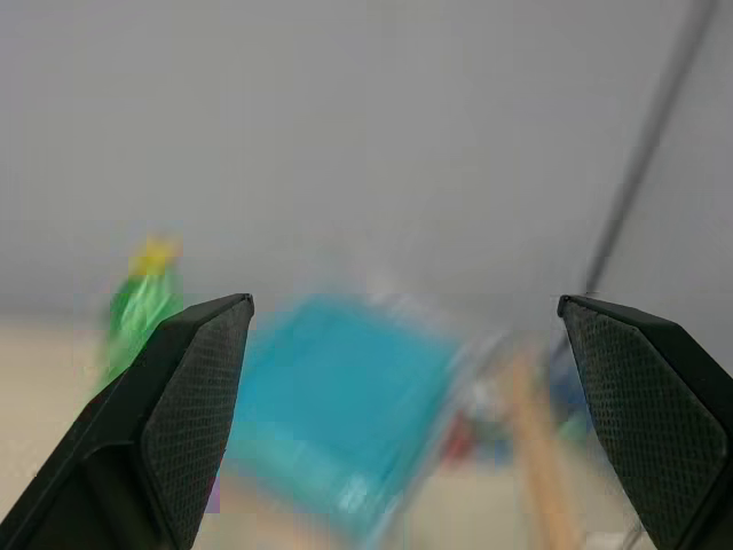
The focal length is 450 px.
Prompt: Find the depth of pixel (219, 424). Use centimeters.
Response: Approximately 8.5 cm

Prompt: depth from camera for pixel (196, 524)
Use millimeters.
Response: Approximately 74 mm

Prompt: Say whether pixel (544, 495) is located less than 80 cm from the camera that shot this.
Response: Yes

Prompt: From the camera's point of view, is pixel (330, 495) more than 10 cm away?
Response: Yes

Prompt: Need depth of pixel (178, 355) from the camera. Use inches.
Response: Approximately 2.7 in

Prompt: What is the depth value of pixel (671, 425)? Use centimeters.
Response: Approximately 6.7 cm

